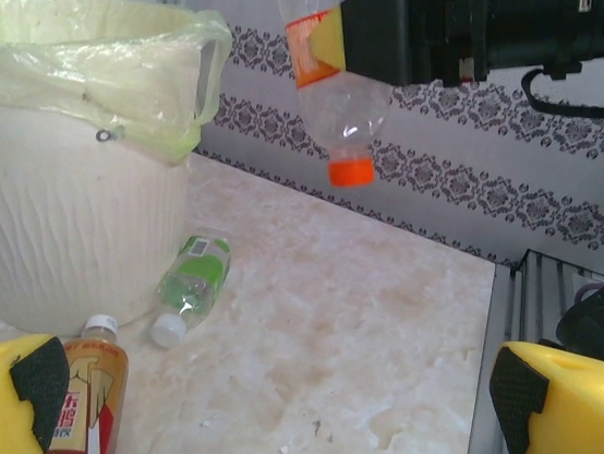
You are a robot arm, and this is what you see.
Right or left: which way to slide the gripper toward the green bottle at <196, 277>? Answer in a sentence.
To grasp the green bottle at <196, 277>, the jaws have to slide left.
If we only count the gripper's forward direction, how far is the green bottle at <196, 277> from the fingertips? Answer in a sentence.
The along-axis distance from the fingertips to the green bottle at <196, 277> works out to 12.3 inches.
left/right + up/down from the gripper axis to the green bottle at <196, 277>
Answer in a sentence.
To center the green bottle at <196, 277> on the tool axis, the gripper moves 3.5 inches to the left and 8.0 inches down.
